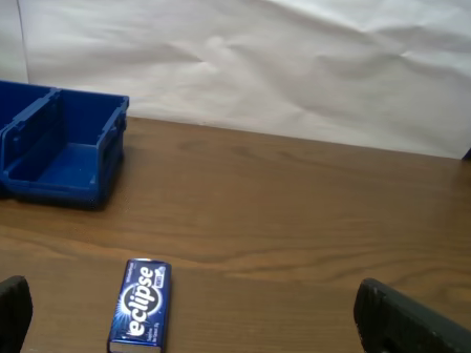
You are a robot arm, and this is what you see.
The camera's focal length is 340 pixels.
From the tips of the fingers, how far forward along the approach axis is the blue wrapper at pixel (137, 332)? Estimated 0.081 m.
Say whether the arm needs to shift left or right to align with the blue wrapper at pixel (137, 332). Left, that's it.
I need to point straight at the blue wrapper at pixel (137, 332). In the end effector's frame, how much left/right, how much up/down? Shift 0.041 m left and 0.134 m down.
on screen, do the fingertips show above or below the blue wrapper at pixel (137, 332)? In the picture, the fingertips are above the blue wrapper at pixel (137, 332).
